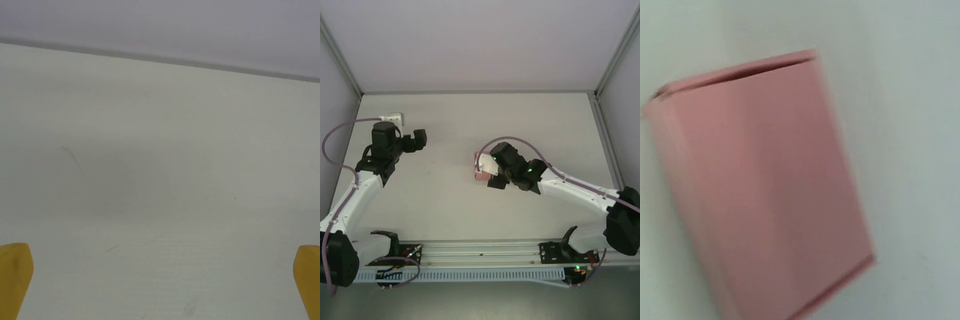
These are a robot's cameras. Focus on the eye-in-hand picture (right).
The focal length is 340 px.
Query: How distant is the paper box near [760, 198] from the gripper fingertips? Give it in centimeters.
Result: 10.1 centimetres.
